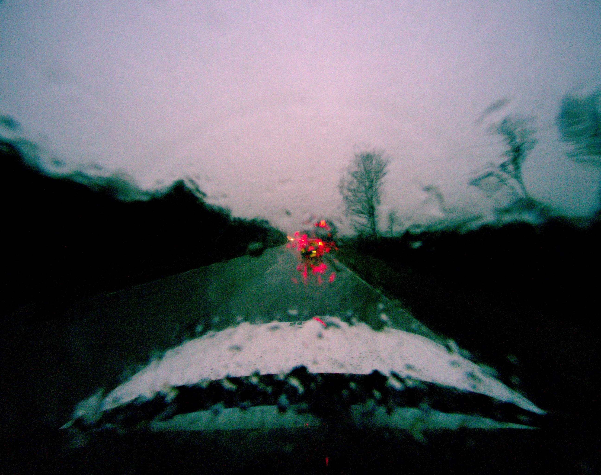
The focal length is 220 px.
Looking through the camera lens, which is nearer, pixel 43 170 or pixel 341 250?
pixel 43 170

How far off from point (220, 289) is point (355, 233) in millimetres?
25679

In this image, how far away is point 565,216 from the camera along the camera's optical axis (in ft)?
36.3

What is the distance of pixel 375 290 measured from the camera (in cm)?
661

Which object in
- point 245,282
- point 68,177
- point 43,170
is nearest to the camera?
point 245,282

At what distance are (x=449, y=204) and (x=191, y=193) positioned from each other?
67.2ft

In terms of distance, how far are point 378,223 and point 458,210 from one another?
889 inches

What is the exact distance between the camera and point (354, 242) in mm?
30485

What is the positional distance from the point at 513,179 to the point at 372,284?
108ft

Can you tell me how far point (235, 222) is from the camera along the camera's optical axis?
126 feet

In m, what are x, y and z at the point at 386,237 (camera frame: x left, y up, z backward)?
(-8.03, -0.15, -21.98)

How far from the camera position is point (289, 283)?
7390 millimetres

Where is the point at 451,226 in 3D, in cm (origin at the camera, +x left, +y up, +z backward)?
(-736, 51, -1126)

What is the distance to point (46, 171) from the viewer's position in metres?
9.35

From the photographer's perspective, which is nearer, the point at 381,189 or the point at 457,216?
the point at 457,216

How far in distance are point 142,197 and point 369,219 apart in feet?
92.1

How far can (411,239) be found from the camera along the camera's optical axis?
15.6 m

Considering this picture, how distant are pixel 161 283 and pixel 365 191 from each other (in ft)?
95.0

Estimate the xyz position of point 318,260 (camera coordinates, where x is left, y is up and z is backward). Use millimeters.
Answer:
(-978, -1746, -16643)

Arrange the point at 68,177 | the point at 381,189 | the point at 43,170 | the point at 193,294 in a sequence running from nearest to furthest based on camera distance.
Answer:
the point at 193,294, the point at 43,170, the point at 68,177, the point at 381,189

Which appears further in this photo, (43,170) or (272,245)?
(272,245)

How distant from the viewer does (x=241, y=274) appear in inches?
374

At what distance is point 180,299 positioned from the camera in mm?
5916
